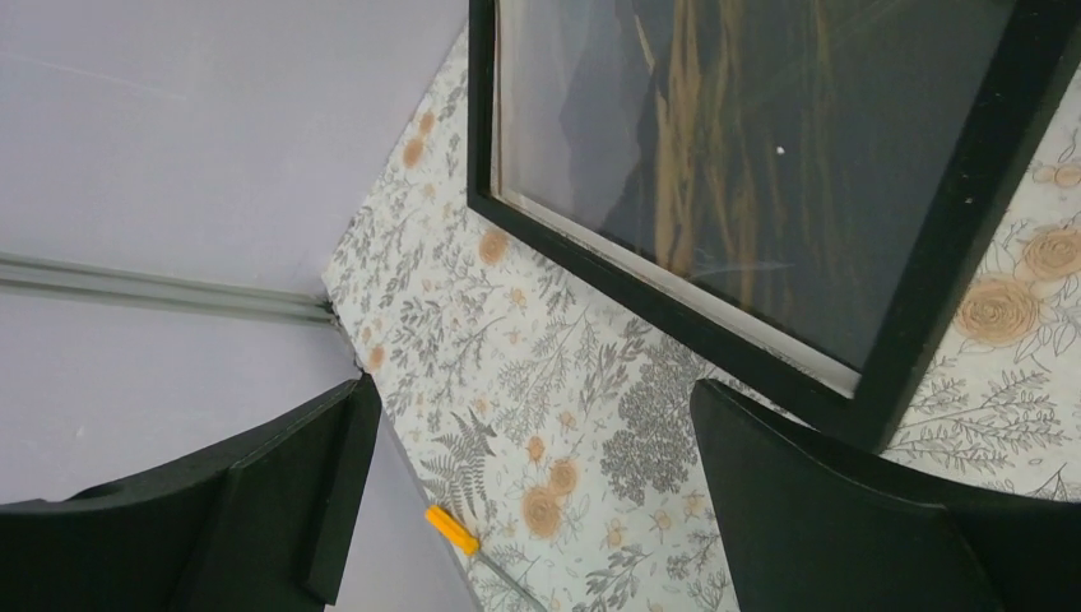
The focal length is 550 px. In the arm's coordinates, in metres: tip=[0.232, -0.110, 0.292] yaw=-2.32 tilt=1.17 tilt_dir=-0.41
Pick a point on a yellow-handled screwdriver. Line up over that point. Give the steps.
Yellow-handled screwdriver: at (440, 519)
Going straight down, the gripper lands at: (801, 397)
Offset right in the picture ≈ -0.342 m
Offset up in the picture ≈ -0.115 m
Picture right, in the arm's axes = (cos(yaw), sin(yaw)) = (cos(-2.32), sin(-2.32)) = (-0.681, -0.732)
Picture up, in the arm's axes = (-sin(yaw), cos(yaw)) = (0.732, -0.681)
Move = offset right × picture right + offset up × picture up = -0.342 × (-0.681, -0.732) + (-0.115) × (0.732, -0.681) = (0.149, 0.329) m
Target = tip + move = (0.232, -0.110) + (0.149, 0.329) = (0.381, 0.219) m
Length of the move = √(0.149² + 0.329²) = 0.361 m
Lined up to begin with (within 0.02 m)? 0.361 ≥ 0.02, so no
